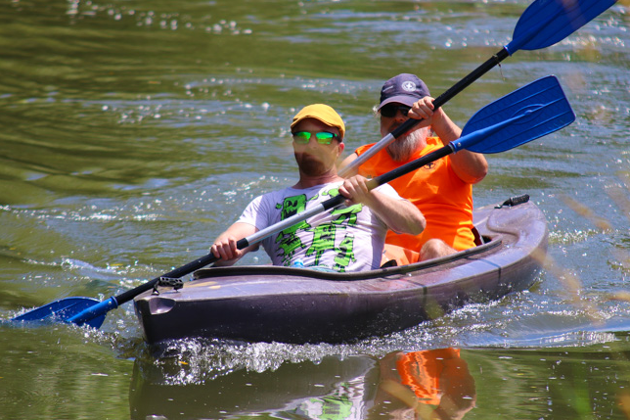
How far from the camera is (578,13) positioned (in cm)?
908

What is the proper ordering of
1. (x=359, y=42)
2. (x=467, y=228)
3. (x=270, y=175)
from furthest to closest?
(x=359, y=42) > (x=270, y=175) > (x=467, y=228)

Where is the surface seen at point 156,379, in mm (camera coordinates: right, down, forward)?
(-670, 713, 7258)

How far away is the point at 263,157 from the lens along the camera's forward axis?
1444 centimetres

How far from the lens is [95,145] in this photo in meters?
14.7

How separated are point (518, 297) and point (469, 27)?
12.9 meters

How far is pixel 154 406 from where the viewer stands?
22.1ft

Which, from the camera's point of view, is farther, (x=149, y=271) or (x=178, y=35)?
(x=178, y=35)

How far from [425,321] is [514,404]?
1749 mm

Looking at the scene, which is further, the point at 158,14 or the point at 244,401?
the point at 158,14

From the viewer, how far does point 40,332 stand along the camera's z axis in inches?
327

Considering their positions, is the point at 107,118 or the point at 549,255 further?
the point at 107,118

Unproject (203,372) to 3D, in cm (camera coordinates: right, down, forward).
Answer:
(-47, 69, 735)

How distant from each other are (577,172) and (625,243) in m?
2.58

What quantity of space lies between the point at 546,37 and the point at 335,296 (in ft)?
7.95

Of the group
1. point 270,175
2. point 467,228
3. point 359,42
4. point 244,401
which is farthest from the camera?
point 359,42

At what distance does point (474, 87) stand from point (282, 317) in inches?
423

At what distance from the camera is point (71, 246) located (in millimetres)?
11138

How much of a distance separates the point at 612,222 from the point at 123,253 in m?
3.41

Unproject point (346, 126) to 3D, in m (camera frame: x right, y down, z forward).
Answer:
(0.28, -0.74, 15.28)

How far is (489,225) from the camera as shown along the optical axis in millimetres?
10471

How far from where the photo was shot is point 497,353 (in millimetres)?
7755

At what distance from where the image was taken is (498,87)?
17.7 metres
